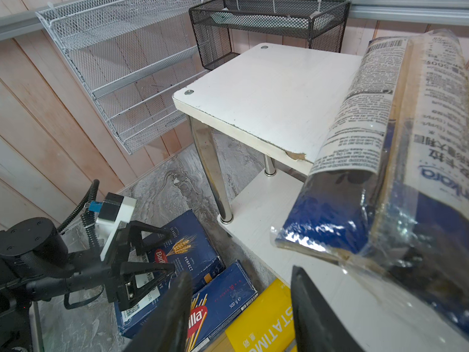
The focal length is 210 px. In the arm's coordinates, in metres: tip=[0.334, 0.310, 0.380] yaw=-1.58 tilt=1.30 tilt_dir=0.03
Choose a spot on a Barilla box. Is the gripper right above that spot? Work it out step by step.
Barilla box: at (187, 250)
Going straight down, the gripper lands at: (245, 293)
Offset right in the picture ≈ -0.155 m
Offset up in the picture ≈ 0.167 m
Picture right, in the arm's axes = (cos(yaw), sin(yaw)) = (cos(-1.58), sin(-1.58)) = (-0.009, -1.000)
Picture up, in the arm's axes = (-sin(yaw), cos(yaw)) = (1.000, -0.009)
Move = offset right × picture right + offset up × picture up = -0.155 × (-0.009, -1.000) + 0.167 × (1.000, -0.009) = (0.168, 0.153) m
New position = tip + move = (0.334, 0.310) + (0.168, 0.153) = (0.502, 0.463) m
Length of the move = √(0.168² + 0.153²) = 0.227 m
Lined up (within 0.02 m)? 0.227 ≥ 0.02, so no
